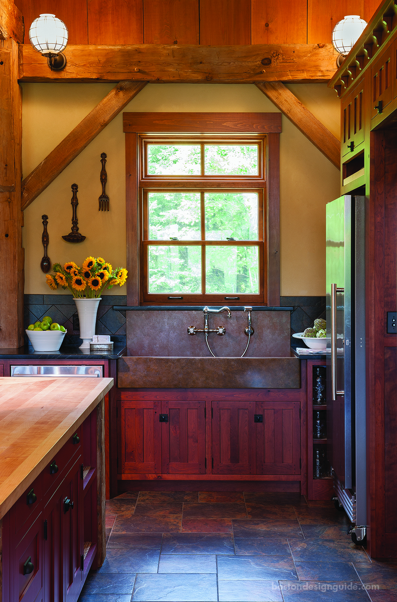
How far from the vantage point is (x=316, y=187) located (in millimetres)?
3924

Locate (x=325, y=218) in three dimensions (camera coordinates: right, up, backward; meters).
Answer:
(1.04, 0.68, -3.97)

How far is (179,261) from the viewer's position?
159 inches

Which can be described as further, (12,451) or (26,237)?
(26,237)

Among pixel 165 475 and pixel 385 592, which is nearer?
pixel 385 592

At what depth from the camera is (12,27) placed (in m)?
3.72

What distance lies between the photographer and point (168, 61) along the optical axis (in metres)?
3.81

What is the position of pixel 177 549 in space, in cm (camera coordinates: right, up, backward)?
(-12, -138, -268)

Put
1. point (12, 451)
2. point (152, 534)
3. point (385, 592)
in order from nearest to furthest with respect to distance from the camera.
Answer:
1. point (12, 451)
2. point (385, 592)
3. point (152, 534)

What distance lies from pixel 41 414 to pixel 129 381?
1.55 meters

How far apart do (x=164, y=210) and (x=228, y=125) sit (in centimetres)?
86

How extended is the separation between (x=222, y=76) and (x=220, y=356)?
88.0 inches

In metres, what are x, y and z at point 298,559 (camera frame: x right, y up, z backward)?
(0.53, -1.38, -2.56)

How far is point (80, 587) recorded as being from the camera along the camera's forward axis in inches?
83.3

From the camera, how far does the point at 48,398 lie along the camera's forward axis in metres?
2.12

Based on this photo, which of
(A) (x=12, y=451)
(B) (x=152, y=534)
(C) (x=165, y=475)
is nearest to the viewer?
(A) (x=12, y=451)

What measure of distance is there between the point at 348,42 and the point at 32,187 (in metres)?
2.61

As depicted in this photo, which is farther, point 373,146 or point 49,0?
point 49,0

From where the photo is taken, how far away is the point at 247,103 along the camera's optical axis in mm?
3895

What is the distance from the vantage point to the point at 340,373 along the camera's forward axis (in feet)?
9.26

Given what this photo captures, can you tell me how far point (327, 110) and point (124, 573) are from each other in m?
3.57

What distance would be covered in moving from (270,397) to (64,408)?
1792mm

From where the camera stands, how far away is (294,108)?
385 centimetres
